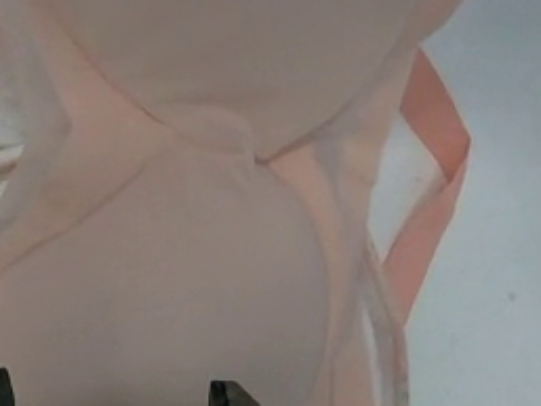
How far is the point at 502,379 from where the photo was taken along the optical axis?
369 millimetres

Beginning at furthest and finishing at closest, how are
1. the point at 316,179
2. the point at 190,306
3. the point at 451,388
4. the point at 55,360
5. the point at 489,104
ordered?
the point at 489,104 > the point at 451,388 > the point at 316,179 > the point at 190,306 > the point at 55,360

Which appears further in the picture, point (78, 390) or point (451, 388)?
point (451, 388)

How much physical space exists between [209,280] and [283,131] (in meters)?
0.06

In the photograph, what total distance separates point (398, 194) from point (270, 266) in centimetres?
7.9

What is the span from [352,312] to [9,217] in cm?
13.1

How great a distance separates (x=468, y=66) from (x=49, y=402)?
0.24 meters

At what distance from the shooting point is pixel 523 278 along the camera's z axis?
15.19 inches

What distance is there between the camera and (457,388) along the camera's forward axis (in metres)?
0.36

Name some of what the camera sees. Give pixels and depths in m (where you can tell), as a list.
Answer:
- bra (186, 59)
- strap (430, 238): 0.364 m

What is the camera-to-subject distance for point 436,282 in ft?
1.19

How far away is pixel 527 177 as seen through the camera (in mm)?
398

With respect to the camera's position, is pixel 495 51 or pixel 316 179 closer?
pixel 316 179

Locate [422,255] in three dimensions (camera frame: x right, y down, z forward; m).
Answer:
(0.062, 0.023, 0.360)

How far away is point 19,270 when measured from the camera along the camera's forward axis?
25.9 centimetres

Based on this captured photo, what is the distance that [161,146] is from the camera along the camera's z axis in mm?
295

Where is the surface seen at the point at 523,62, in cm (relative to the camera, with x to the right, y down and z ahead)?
(11.4, -6.3, 41.1)

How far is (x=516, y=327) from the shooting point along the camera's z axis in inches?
14.93
